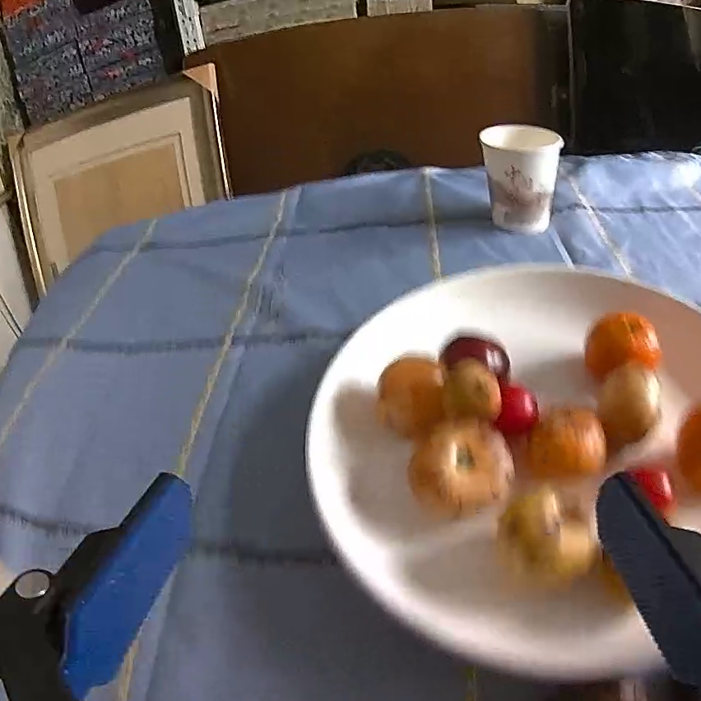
[INFO] the brown round fruit at pixel column 462, row 467 breadth: 46 millimetres.
[INFO] distance the paper cup at pixel column 522, row 155 to the brown round fruit at pixel column 462, row 467: 281 millimetres.
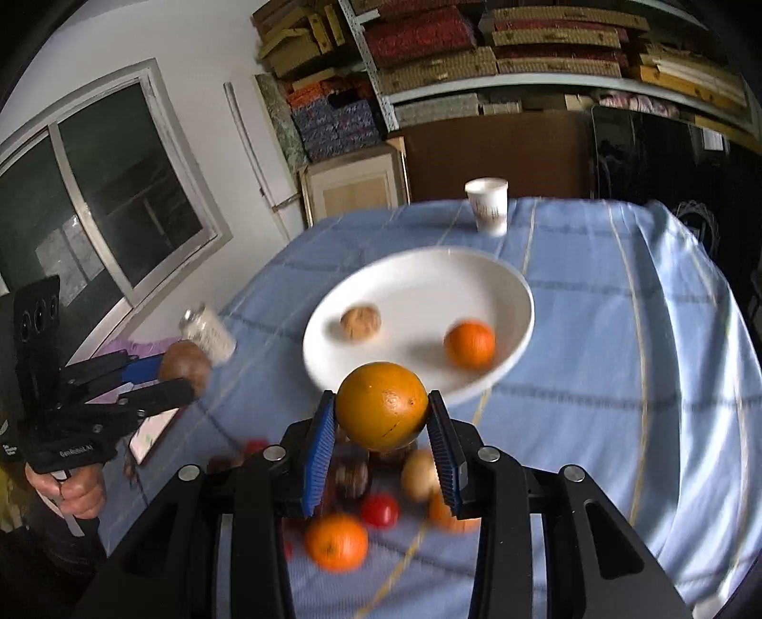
[INFO] the orange fruit at pixel column 382, row 400 breadth: 35 millimetres.
[INFO] distance the paper cup at pixel column 488, row 194 to the white oval plate at pixel column 422, row 291: 195 millimetres.
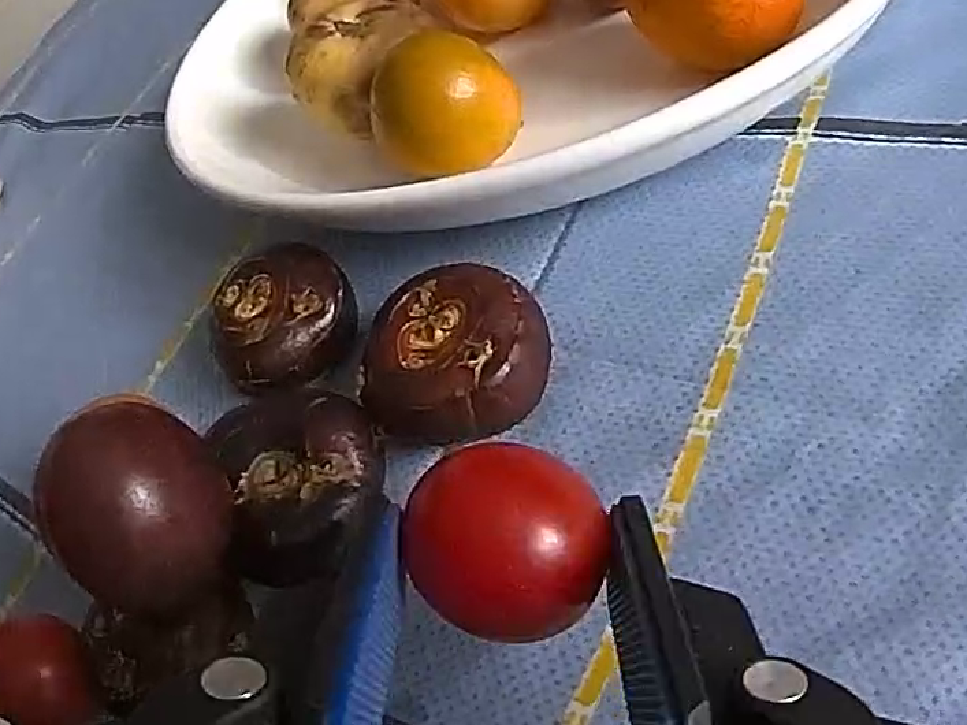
[INFO] the red tomato at pixel column 505, row 534 breadth: 29 millimetres.
[INFO] distance the dark maroon round fruit at pixel column 126, row 497 to the white plate at pixel column 293, row 157: 143 millimetres.
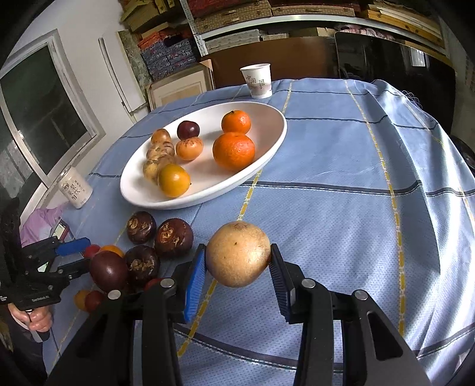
[INFO] the tangerine at pixel column 233, row 149 breadth: 47 millimetres.
[INFO] distance the paper cup at pixel column 256, row 75 to the tangerine at pixel column 233, row 149: 289 millimetres.
